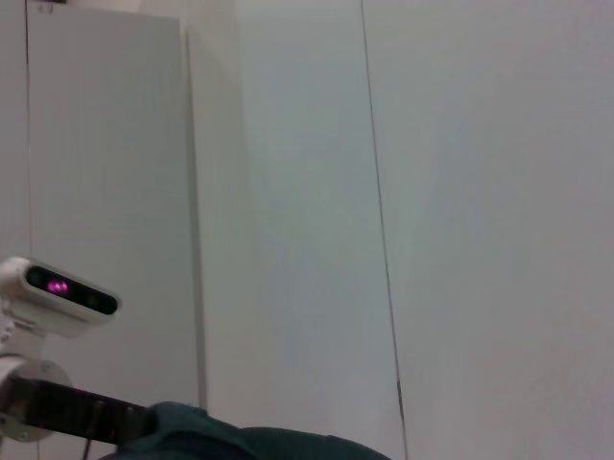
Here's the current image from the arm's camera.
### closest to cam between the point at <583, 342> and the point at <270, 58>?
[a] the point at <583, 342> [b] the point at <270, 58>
[a]

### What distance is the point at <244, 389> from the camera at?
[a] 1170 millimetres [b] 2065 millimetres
[a]

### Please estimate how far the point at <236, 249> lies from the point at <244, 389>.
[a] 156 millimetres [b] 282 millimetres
[b]

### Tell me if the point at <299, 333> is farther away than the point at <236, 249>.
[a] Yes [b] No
[b]

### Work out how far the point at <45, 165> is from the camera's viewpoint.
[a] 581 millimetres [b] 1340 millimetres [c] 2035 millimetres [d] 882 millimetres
[b]

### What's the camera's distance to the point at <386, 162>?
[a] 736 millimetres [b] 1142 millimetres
[a]

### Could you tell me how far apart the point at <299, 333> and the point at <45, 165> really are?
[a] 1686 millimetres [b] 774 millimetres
[b]

